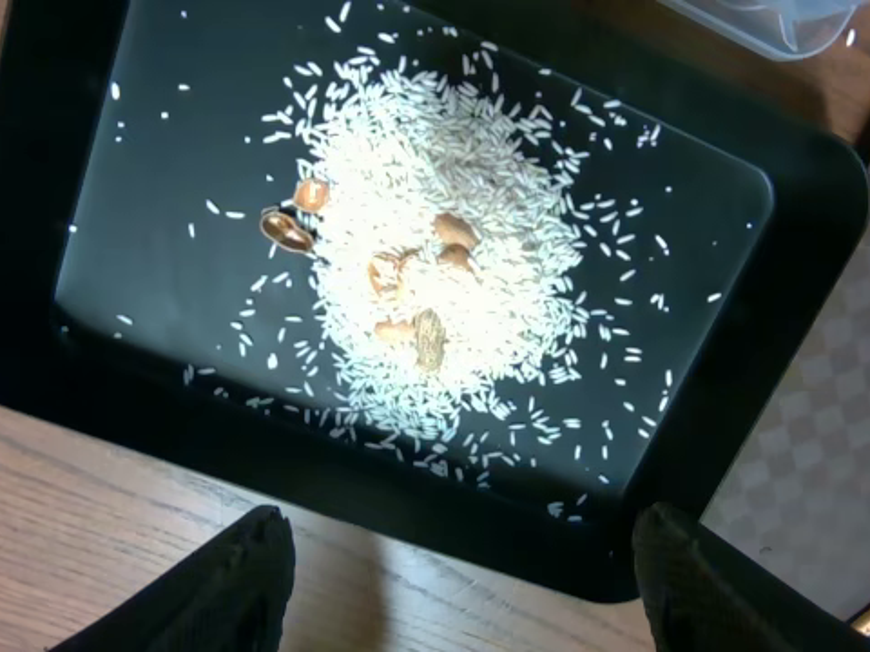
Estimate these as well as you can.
(1) How far away along the pointing direction is the black tray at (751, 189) from the gripper fingertips (centimeters)?
Solution: ~15.7 centimeters
(2) What lateral offset do the fingertips have to make up to be aligned with the black tray (centimeters)?
Solution: 11.4 centimeters to the right
(3) Using the camera on the wrist, should the hand be nudged up or down to point right at the black tray?
Solution: up
